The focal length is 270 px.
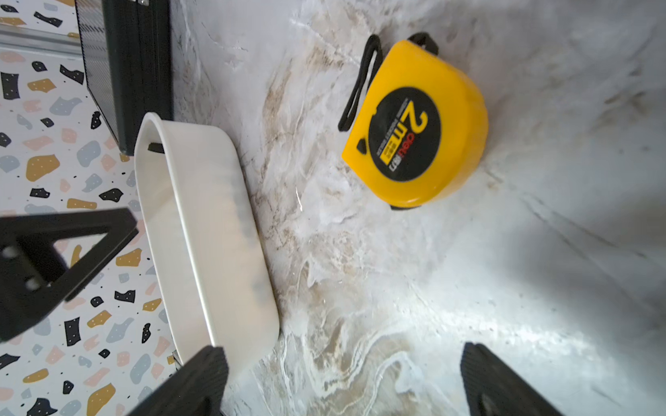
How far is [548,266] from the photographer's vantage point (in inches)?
3.97

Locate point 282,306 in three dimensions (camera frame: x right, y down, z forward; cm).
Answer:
(-4.7, 8.7, 26.1)

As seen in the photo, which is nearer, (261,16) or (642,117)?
(642,117)

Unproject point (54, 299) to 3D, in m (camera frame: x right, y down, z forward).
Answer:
(-0.171, 0.052, 0.176)

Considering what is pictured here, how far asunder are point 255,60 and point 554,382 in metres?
0.262

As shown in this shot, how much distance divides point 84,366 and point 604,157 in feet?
2.970

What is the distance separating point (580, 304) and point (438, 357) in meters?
0.072

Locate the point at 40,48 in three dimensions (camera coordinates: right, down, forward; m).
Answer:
(-0.627, -0.319, 0.606)

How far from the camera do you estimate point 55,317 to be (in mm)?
607

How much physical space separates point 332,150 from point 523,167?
0.107 m

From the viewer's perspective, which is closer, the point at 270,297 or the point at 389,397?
the point at 389,397

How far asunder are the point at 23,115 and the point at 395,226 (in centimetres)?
83.4

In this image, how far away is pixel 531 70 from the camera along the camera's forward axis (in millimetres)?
94

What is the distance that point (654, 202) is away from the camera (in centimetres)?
7.8

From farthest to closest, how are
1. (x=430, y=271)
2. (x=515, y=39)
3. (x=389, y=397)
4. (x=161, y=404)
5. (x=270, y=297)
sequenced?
(x=270, y=297)
(x=389, y=397)
(x=430, y=271)
(x=515, y=39)
(x=161, y=404)

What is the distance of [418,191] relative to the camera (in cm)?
10.6

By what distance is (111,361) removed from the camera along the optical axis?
0.659 meters

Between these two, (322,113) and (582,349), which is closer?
(582,349)

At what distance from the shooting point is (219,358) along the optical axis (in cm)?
9.5

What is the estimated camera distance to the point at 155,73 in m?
0.358

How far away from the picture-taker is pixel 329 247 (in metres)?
0.195

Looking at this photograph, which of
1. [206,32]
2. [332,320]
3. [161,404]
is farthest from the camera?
[206,32]

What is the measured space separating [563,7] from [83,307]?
0.879 metres
